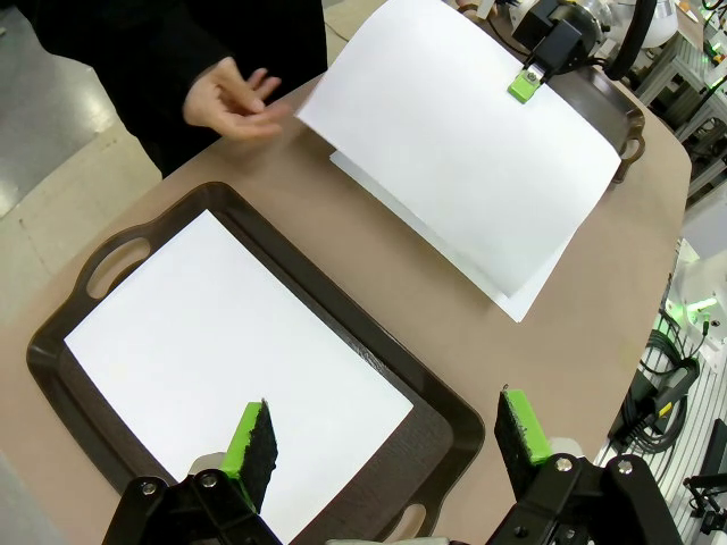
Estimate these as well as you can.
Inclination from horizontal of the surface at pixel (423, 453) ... 1 deg
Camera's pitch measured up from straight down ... 24 deg
